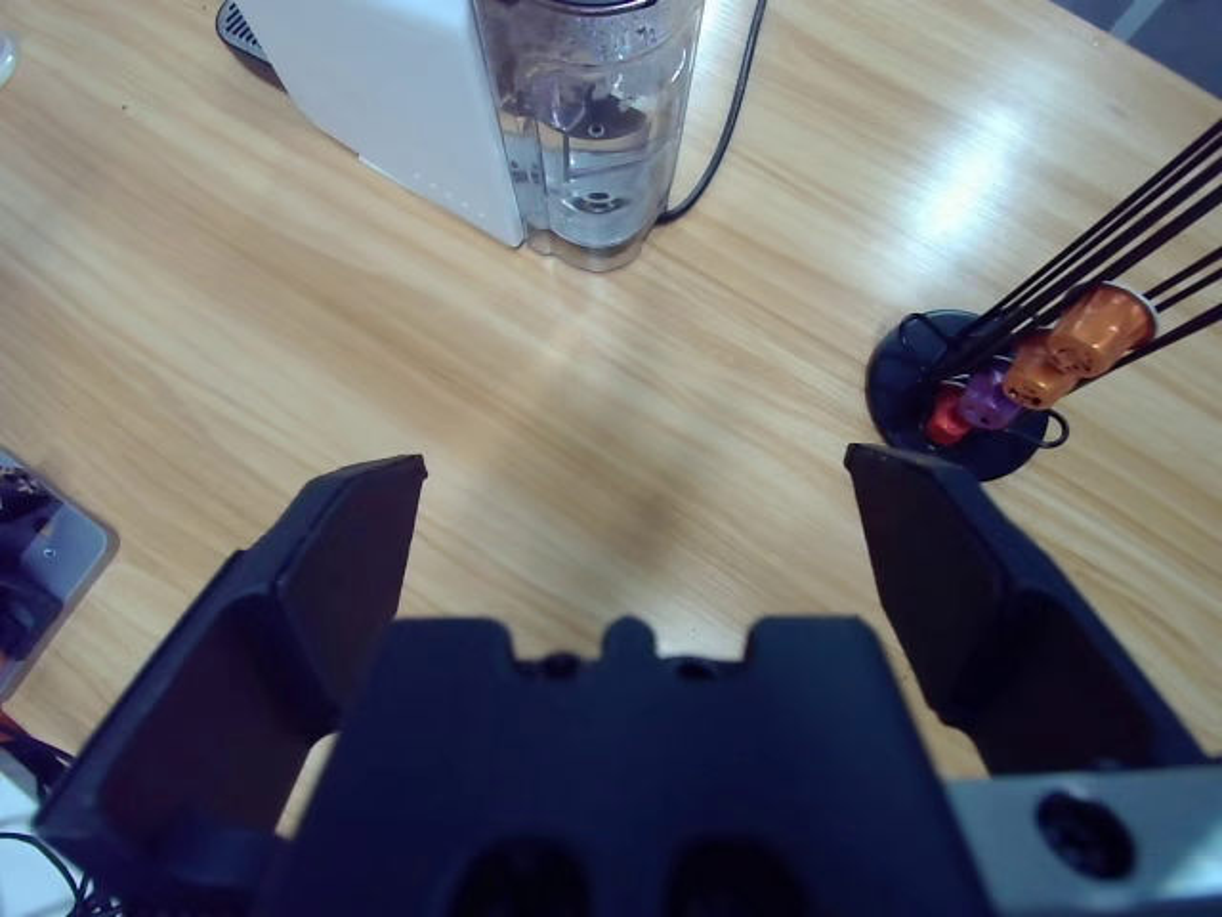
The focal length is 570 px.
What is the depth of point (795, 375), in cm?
35.4
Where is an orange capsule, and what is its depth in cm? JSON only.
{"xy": [1114, 319], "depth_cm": 21.3}
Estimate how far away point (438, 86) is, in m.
0.260
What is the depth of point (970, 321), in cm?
35.0
